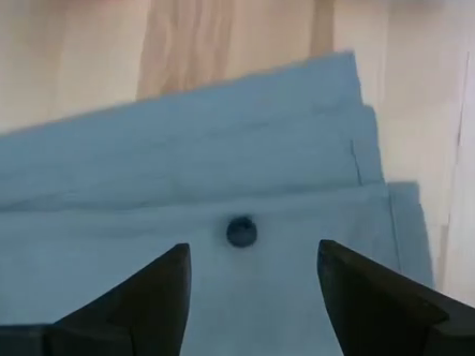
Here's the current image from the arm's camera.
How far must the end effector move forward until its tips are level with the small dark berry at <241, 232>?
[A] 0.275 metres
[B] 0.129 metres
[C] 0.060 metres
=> C
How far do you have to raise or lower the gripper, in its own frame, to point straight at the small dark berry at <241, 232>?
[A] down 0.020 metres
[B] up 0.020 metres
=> A
